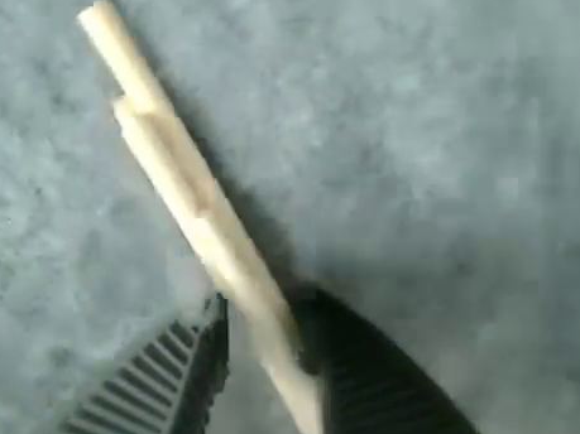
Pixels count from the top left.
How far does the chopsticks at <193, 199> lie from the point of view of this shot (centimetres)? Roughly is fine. ~11 cm
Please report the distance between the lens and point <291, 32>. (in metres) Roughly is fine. ~0.09 m
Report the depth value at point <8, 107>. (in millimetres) ~111 mm
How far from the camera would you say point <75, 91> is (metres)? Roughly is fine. ~0.11 m
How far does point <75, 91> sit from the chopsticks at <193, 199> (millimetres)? ~31 mm
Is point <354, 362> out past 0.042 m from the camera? Yes
